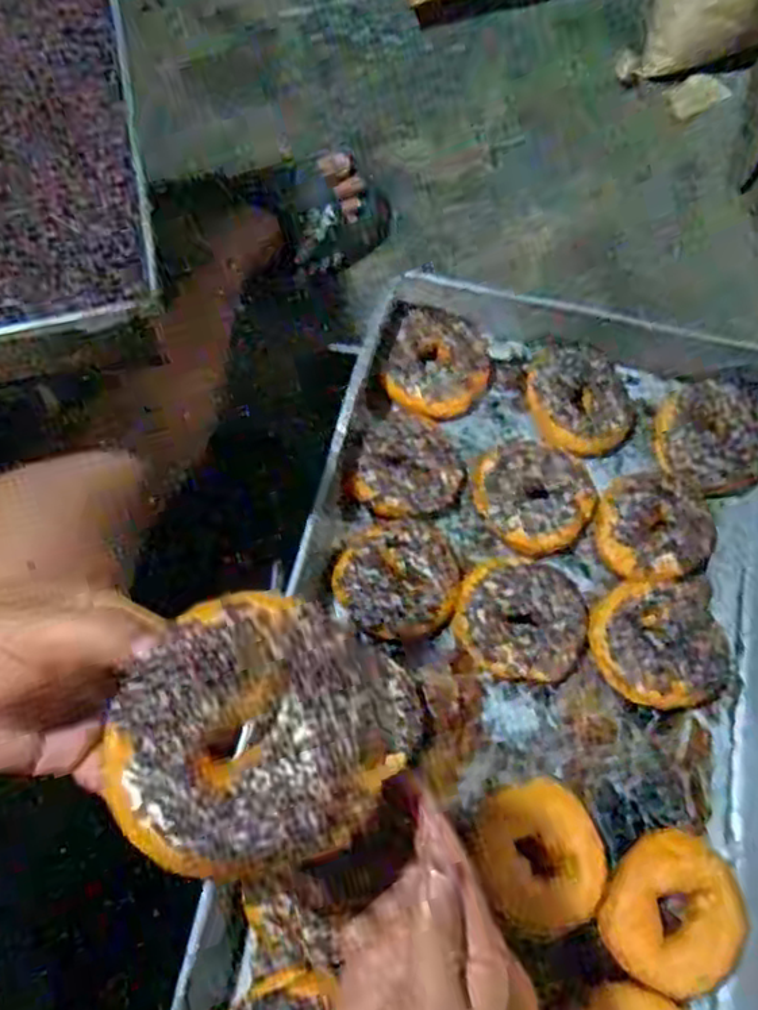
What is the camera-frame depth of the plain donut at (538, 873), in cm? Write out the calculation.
Edges: (508, 785), (574, 929)
Physical size across the view ≈ 11.4 cm
Apparent size = √((574 − 508)² + (929 − 785)²) = 158 px
Focal length ≈ 870 px
Distance from the camera = focal length × physical size ÷ apparent size = 870 × 11.4 ÷ 158 = 62.8 cm
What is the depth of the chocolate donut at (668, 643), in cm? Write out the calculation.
Edges: (588, 643), (729, 643)
Physical size across the view ≈ 11.2 cm
Apparent size = 729 − 588 = 141 px
Distance from the camera = focal length × physical size ÷ apparent size = 870 × 11.2 ÷ 141 = 69.1 cm
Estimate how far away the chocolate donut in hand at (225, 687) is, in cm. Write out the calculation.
Edges: (93, 753), (411, 753)
Physical size across the view ≈ 12.0 cm
Apparent size = 411 − 93 = 318 px
Distance from the camera = focal length × physical size ÷ apparent size = 870 × 12.0 ÷ 318 = 32.8 cm
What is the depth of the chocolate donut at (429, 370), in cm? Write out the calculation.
Edges: (389, 347), (490, 384)
Physical size across the view ≈ 9.3 cm
Apparent size = √((490 − 389)² + (384 − 347)²) = 108 px
Distance from the camera = focal length × physical size ÷ apparent size = 870 × 9.3 ÷ 108 = 74.9 cm
